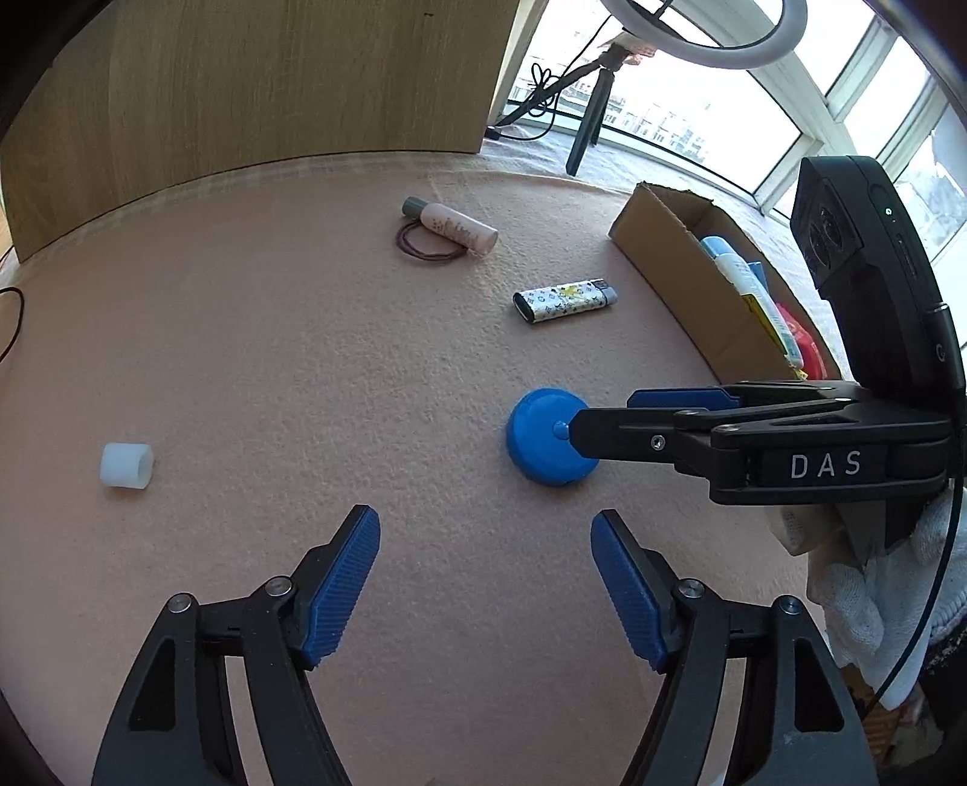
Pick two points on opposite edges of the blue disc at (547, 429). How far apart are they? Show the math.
Actual size ≈ 4.8 cm
Endpoints: (539, 388), (559, 485)
Size in the image = √((559 − 539)² + (485 − 388)²) = 99 px
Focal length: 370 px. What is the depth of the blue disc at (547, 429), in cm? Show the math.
Depth = focal length × actual size ÷ size in the image = 370 × 4.8 ÷ 99 = 17.9 cm
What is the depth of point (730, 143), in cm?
54.7
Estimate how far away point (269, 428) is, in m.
0.15
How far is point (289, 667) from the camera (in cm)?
4.8
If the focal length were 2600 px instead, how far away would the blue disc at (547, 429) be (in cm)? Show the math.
Depth = focal length × actual size ÷ size in the image = 2600 × 4.8 ÷ 99 = 126.1 cm
